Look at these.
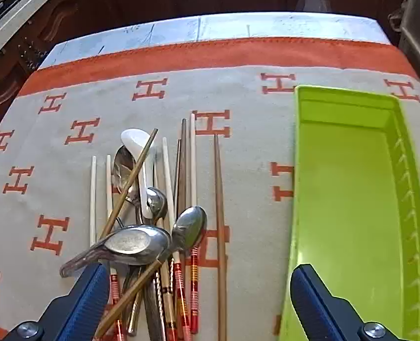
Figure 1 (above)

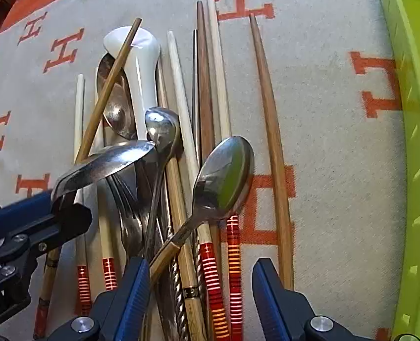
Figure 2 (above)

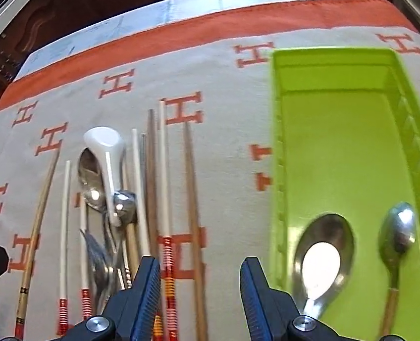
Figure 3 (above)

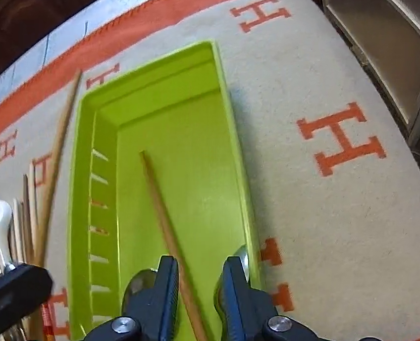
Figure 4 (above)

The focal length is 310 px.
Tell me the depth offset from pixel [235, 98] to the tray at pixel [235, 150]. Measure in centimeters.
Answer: -7.1
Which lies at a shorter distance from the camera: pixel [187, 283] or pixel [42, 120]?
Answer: pixel [187, 283]
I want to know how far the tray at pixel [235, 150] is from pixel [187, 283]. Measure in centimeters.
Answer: 9.0
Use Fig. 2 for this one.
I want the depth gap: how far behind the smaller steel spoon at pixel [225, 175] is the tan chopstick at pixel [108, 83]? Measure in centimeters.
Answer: 2.7
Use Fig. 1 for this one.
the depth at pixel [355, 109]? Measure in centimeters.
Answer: 30.4
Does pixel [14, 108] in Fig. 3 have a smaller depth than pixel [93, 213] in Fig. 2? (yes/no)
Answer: No
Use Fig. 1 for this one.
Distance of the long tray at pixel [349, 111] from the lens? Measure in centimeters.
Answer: 30.7
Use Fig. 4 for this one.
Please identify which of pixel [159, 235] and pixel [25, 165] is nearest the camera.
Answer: pixel [159, 235]
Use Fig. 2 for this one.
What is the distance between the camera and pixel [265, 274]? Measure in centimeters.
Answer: 10.5
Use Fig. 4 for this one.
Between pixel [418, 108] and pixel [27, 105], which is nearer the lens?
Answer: pixel [27, 105]
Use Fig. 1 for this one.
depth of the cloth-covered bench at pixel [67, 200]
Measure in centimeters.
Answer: 32.4
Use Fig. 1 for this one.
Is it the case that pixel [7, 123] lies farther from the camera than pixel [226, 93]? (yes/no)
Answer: Yes
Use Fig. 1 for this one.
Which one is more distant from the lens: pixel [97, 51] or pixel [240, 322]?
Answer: pixel [97, 51]
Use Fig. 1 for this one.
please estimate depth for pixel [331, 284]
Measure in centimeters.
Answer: 22.9
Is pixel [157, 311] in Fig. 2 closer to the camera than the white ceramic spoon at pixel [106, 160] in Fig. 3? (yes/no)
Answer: Yes
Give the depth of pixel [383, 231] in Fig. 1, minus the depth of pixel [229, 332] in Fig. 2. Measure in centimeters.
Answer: 11.6
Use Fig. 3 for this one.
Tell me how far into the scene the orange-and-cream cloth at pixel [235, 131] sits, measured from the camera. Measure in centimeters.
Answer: 27.4
